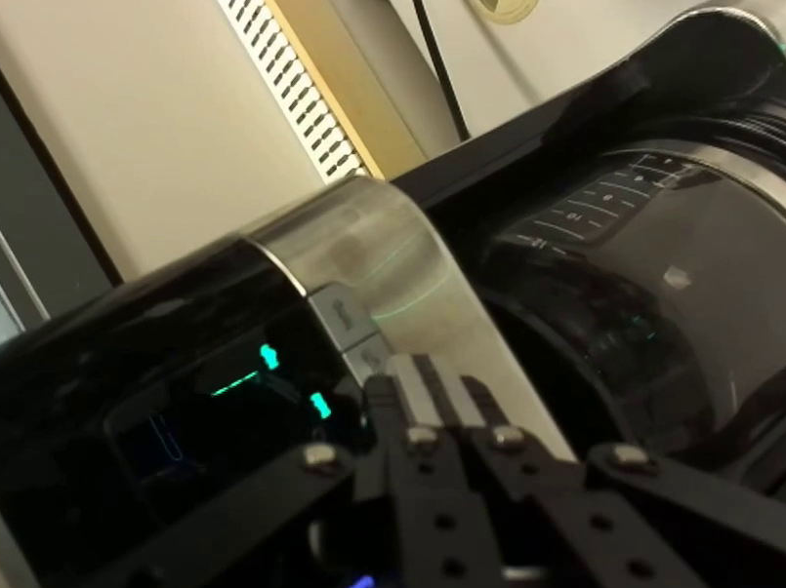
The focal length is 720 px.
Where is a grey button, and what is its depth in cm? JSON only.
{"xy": [349, 324], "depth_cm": 17.7}
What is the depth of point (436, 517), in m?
0.098
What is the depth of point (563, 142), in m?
0.318
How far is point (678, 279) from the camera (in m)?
0.252
